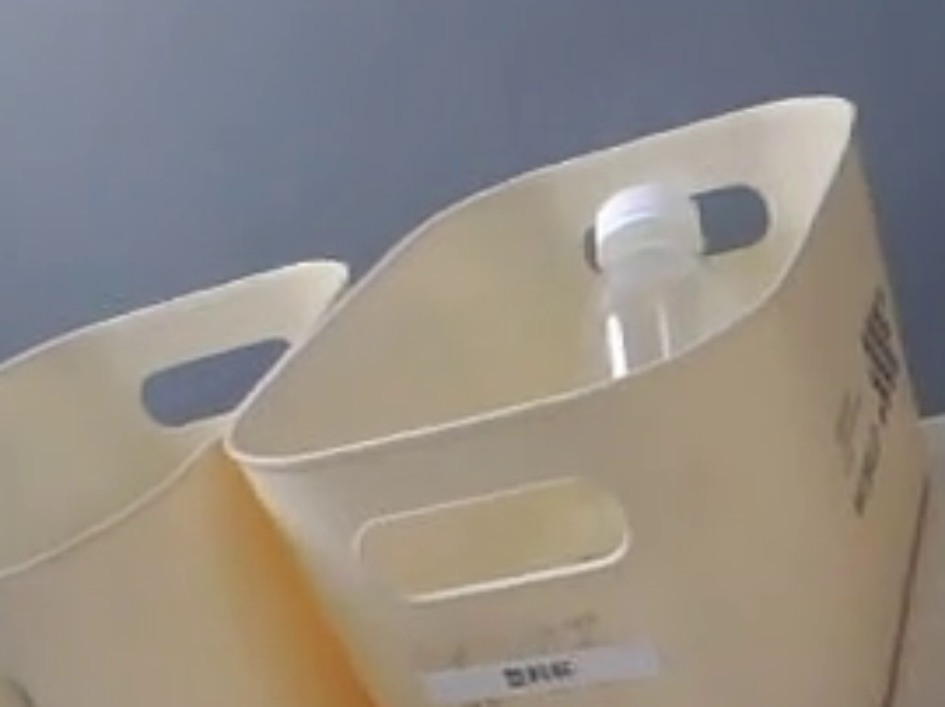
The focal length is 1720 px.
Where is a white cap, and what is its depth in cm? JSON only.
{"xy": [642, 218], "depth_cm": 64.6}
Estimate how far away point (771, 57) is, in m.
0.94
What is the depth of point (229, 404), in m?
0.74
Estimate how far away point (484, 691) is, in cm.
49.7
